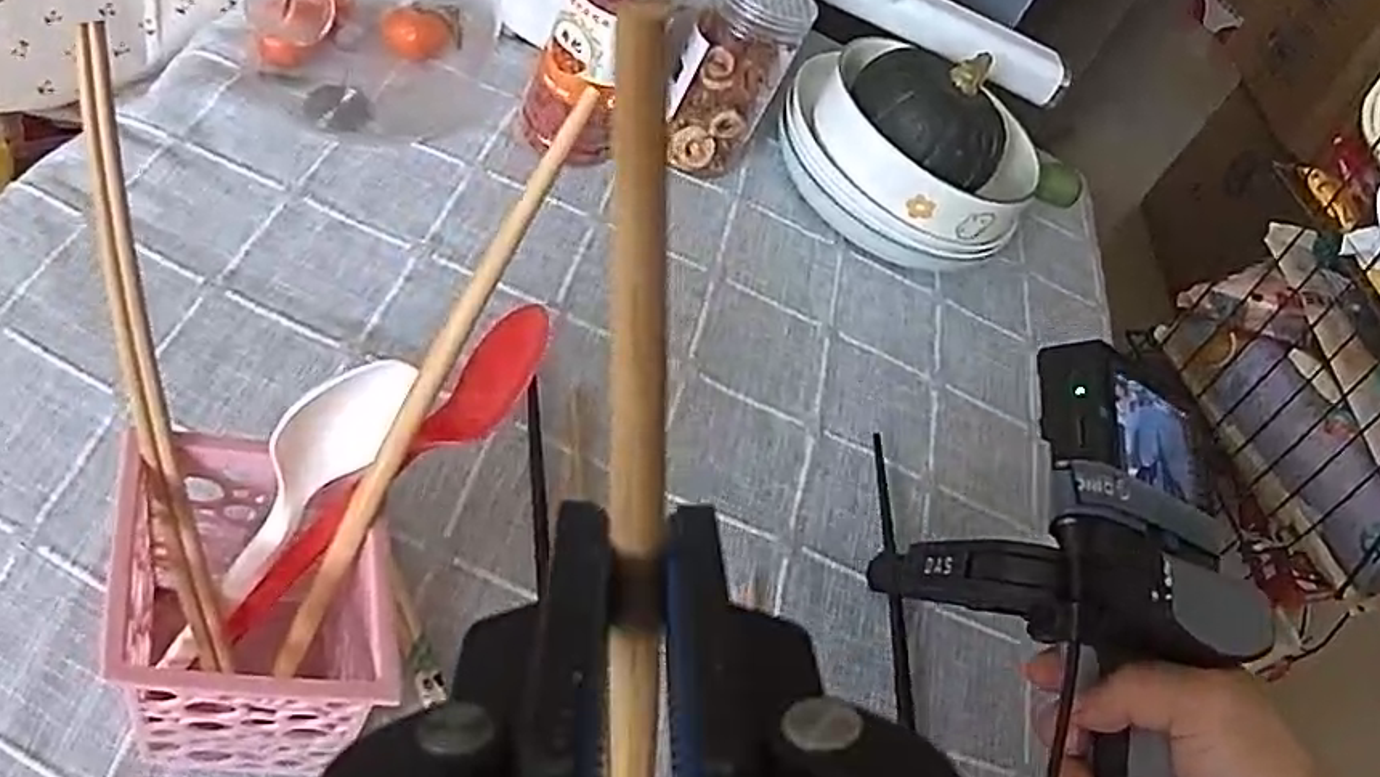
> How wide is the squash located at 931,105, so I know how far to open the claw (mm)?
Roughly 91 millimeters.
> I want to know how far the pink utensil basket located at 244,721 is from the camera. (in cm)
Its depth is about 24 centimeters.
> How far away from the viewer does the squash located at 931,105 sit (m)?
Roughly 0.54 meters from the viewpoint.
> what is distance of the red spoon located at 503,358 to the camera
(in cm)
Around 25 centimeters.
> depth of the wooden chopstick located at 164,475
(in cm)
The depth is 25 centimeters.
